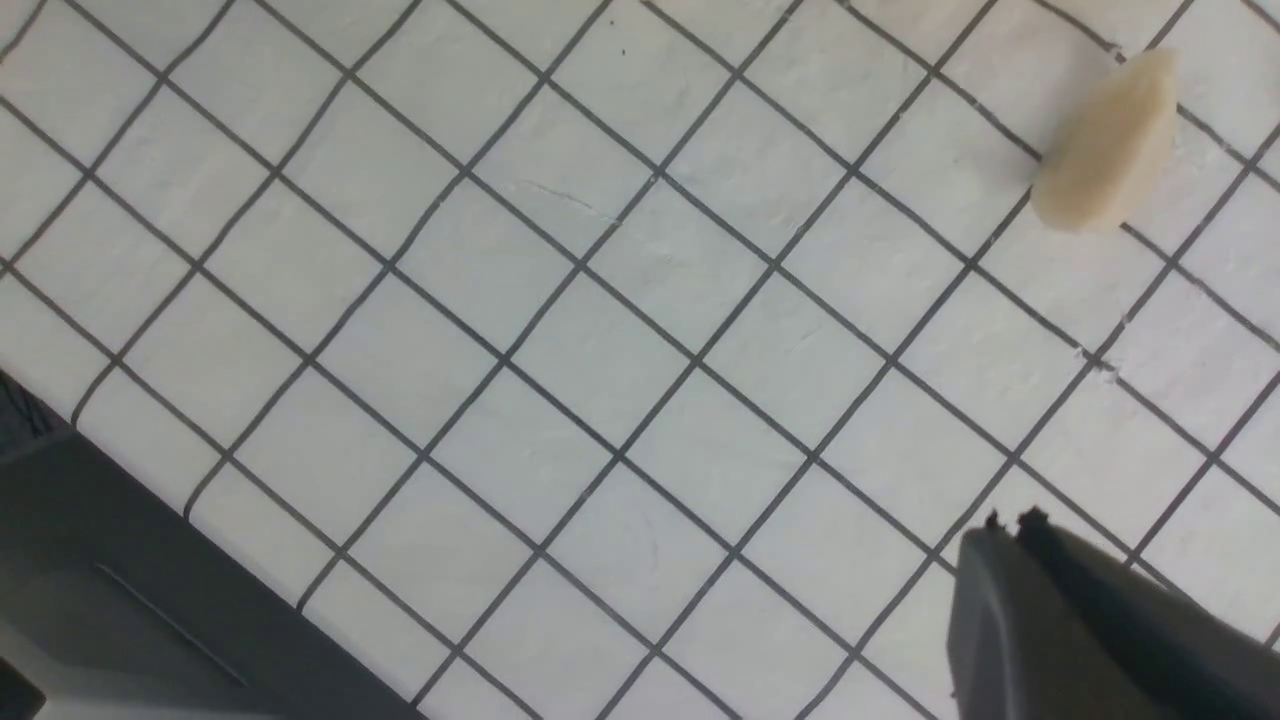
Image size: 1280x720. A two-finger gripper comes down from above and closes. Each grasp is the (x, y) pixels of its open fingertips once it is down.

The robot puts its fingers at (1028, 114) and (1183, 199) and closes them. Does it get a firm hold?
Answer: Yes

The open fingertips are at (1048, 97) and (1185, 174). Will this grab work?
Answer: Yes

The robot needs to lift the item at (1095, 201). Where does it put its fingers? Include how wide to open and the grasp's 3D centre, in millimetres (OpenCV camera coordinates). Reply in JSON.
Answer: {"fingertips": [[1030, 121], [1177, 196]], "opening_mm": 51, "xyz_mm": [138, -68, 283]}

